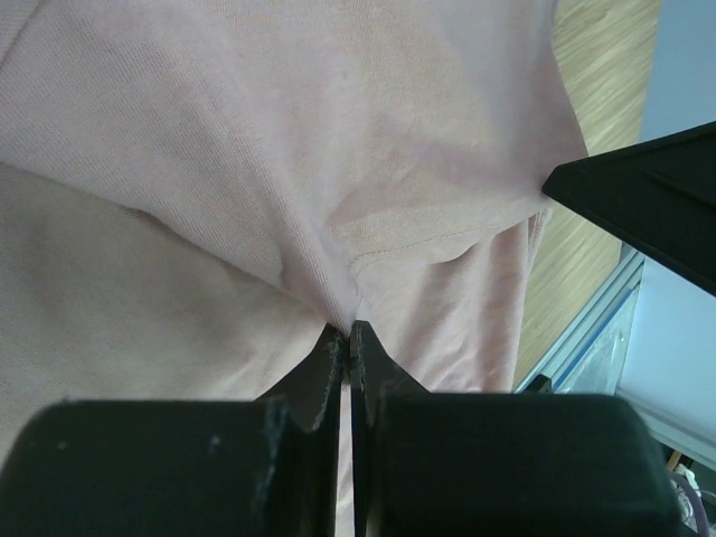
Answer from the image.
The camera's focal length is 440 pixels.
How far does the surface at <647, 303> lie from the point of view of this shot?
Somewhere near 0.515 metres.

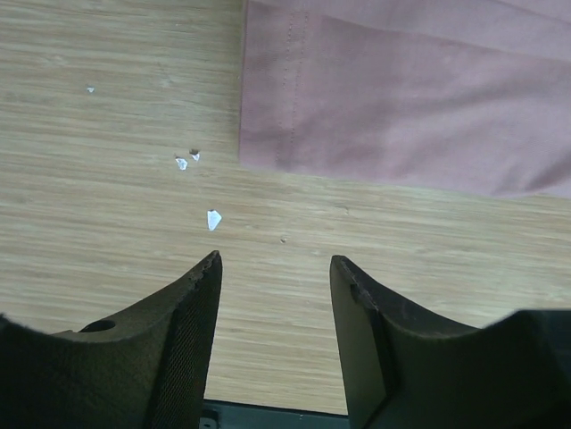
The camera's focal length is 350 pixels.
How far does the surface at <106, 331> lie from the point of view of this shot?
Somewhere near 0.068 metres.

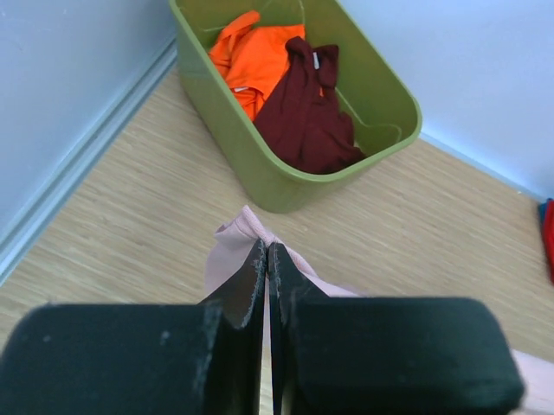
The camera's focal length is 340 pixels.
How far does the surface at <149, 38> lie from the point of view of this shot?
Somewhere near 0.594 metres.

